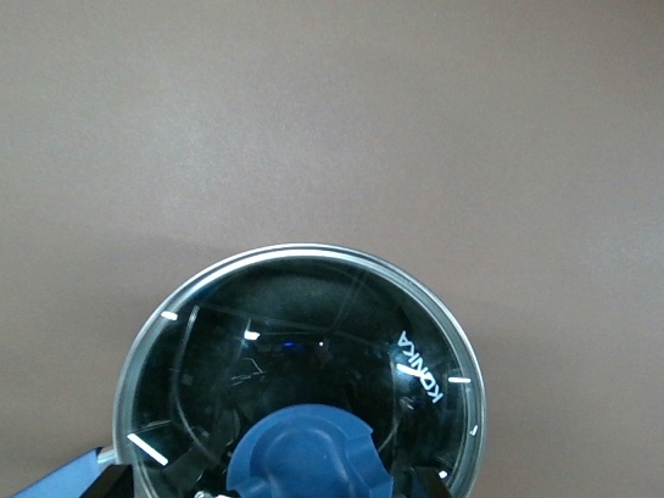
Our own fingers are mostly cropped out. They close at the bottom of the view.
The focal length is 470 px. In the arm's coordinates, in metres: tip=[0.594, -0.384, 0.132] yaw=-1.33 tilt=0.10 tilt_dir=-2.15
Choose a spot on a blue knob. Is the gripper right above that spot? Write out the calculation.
Blue knob: at (307, 481)
Spot straight below the gripper: (274, 462)
Offset right in the picture ~ 0.013 m
Offset up in the picture ~ -0.007 m
Picture right, in the arm's axes = (cos(yaw), sin(yaw)) = (cos(-1.33), sin(-1.33)) = (0.238, -0.971)
Picture up, in the arm's axes = (-sin(yaw), cos(yaw)) = (0.971, 0.238)
Move = offset right * picture right + offset up * picture up = 0.013 * (0.238, -0.971) + (-0.007) * (0.971, 0.238) = (-0.004, -0.014) m
New position = tip + move = (0.594, -0.384) + (-0.004, -0.014) = (0.590, -0.398) m
Length of the move = sqrt((-0.004)**2 + (-0.014)**2) = 0.015 m
Lined up (within 0.02 m)? 0.015 < 0.02, so yes
